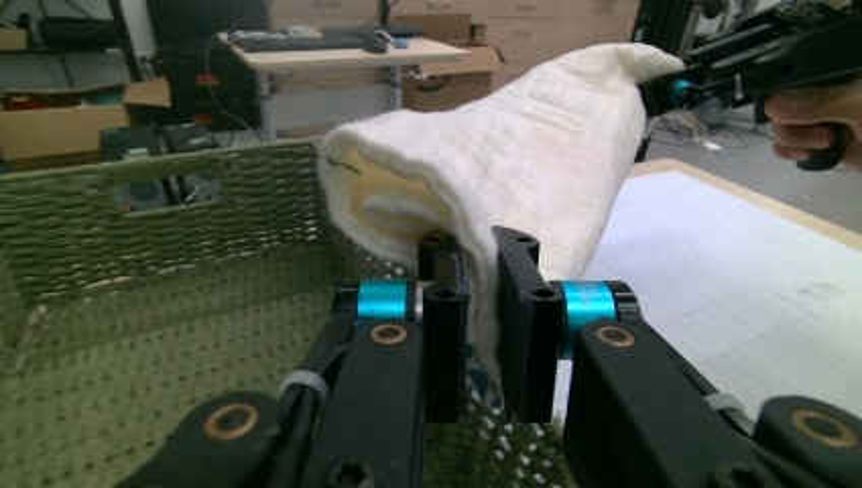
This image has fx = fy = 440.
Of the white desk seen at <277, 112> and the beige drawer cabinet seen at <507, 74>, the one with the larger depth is the beige drawer cabinet.
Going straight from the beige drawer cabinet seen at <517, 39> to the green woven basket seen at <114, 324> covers 298 cm.
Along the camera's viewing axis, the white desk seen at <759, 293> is 45 cm out.
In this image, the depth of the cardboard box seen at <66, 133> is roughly 198 cm.
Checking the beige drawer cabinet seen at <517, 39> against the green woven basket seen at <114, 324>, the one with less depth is the green woven basket.
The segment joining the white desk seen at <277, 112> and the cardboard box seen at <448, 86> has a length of 103 cm.
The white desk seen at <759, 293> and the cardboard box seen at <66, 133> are 257 cm apart.
